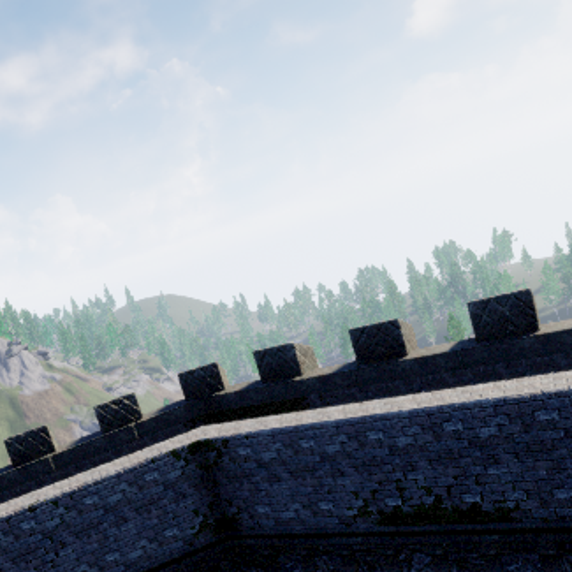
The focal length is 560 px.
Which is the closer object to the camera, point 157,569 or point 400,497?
point 400,497

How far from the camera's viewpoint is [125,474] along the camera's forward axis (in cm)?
1238

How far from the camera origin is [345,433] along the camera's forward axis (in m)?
11.8

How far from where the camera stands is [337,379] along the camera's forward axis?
15984 mm

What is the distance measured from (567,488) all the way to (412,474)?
102 inches

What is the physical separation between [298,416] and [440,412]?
3.17m

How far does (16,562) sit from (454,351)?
1171cm

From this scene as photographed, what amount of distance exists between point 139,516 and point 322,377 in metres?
6.43

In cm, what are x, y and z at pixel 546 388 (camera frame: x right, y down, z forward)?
(444, 188, 1061)

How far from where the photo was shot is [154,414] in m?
17.1

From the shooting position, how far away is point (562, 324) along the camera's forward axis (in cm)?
1447

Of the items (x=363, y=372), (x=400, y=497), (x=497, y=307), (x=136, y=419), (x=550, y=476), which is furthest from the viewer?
(x=136, y=419)

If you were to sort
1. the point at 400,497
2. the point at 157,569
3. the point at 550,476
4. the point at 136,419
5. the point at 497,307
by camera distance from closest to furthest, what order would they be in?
the point at 550,476
the point at 400,497
the point at 157,569
the point at 497,307
the point at 136,419

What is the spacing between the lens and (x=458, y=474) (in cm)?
1117

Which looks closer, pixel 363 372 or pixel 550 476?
pixel 550 476

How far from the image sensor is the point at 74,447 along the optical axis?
15.7m

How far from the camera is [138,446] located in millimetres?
16576

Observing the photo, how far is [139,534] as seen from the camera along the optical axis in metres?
12.4

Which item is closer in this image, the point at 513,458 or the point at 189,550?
the point at 513,458

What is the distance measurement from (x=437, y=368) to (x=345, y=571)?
5550 millimetres

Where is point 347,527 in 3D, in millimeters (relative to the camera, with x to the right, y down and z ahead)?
(1341, 5329, 12139)

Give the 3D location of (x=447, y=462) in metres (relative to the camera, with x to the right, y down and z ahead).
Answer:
(3.07, 3.46, 11.20)

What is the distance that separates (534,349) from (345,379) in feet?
14.8
